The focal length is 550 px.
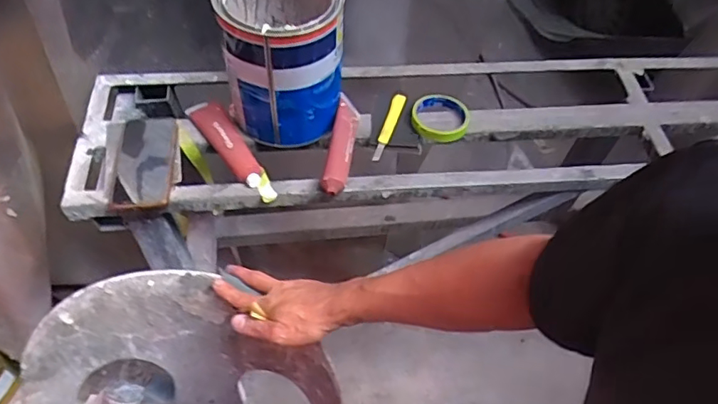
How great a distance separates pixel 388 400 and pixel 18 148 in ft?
3.245

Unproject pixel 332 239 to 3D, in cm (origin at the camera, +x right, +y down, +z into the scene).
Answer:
(-6.1, 8.8, 129.0)

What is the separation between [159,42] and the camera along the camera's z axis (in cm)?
98.8

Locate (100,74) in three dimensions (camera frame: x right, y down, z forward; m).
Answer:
(-0.409, -0.202, 0.876)

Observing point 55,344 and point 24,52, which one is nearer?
point 55,344

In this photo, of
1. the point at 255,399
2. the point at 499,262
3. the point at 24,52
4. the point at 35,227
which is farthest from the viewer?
the point at 255,399

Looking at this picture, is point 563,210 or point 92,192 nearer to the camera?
point 92,192

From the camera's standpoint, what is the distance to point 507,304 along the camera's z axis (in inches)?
19.37

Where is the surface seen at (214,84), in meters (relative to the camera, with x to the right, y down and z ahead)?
(-0.235, -0.192, 0.897)

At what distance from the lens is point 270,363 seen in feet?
2.307

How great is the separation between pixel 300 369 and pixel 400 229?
0.604m

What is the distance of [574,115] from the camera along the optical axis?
89.6 centimetres

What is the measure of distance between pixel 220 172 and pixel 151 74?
20.8 cm

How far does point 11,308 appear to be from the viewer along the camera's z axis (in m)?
1.154

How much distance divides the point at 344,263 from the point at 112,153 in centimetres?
77.6

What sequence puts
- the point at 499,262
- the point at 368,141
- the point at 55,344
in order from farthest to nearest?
the point at 368,141, the point at 55,344, the point at 499,262

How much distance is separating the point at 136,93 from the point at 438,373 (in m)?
1.042

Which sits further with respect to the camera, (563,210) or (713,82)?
(713,82)

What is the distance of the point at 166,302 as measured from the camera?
662 mm

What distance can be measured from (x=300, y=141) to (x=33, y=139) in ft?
2.737

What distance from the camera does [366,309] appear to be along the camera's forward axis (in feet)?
1.800

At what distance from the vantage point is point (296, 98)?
2.465 ft

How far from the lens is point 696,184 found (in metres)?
0.240
